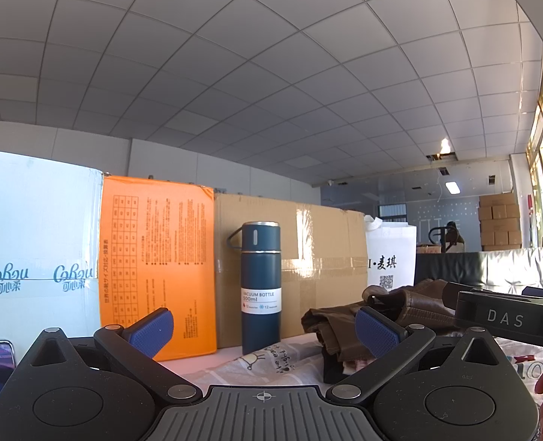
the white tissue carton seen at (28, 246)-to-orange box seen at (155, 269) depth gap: 178 millimeters
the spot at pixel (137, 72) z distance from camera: 2272 millimeters
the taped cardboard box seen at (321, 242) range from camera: 603 millimeters
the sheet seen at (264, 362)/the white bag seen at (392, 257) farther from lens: The white bag
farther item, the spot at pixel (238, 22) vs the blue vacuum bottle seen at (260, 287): The spot at pixel (238, 22)
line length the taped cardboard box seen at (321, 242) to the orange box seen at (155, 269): 350 millimeters
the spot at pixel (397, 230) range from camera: 748 millimeters
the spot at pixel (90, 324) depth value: 276 millimeters
